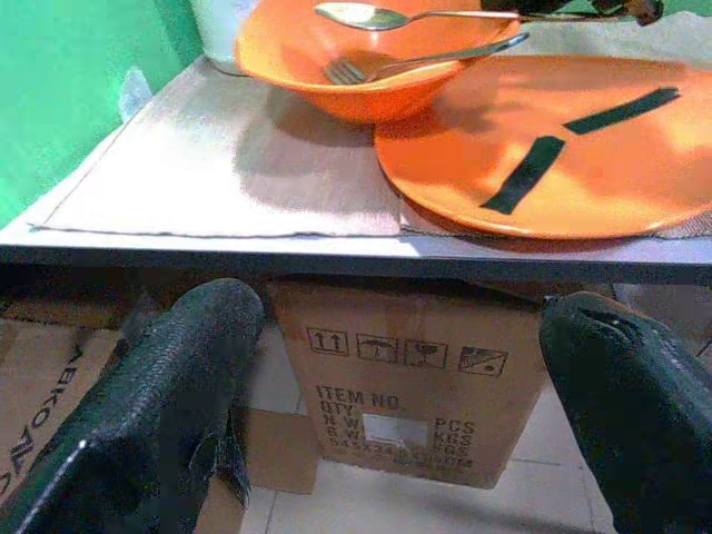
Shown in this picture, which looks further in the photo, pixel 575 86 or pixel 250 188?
pixel 575 86

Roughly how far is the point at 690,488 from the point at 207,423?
69 millimetres

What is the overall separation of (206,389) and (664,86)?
1.302ft

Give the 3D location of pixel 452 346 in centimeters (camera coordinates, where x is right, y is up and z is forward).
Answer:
(10.4, -8.7, 51.6)

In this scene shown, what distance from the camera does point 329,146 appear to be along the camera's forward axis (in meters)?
0.328

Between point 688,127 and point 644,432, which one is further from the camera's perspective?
point 688,127

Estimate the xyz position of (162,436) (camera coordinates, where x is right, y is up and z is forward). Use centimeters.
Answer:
(-2.7, -2.3, 6.1)

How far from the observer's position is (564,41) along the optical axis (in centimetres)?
42.9

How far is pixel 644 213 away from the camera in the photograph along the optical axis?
0.800 ft

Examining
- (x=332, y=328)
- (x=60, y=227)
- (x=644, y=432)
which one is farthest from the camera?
(x=332, y=328)

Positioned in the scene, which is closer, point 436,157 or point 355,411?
point 436,157

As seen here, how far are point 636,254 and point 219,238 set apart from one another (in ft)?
0.746

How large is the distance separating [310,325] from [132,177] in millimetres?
277

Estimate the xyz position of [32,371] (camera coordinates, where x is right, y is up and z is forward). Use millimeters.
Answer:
(-306, -94, 421)

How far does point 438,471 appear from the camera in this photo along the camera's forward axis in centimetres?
78.8

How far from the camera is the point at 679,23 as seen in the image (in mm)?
444

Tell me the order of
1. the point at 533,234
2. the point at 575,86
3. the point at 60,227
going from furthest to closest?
the point at 575,86 > the point at 60,227 > the point at 533,234

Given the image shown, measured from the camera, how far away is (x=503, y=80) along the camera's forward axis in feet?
1.206

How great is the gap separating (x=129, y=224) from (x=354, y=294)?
0.823 ft

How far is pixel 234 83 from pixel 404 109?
0.194m

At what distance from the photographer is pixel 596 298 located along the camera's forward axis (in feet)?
0.285

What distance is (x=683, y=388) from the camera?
2.46 inches

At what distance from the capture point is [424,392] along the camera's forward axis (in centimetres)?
59.6
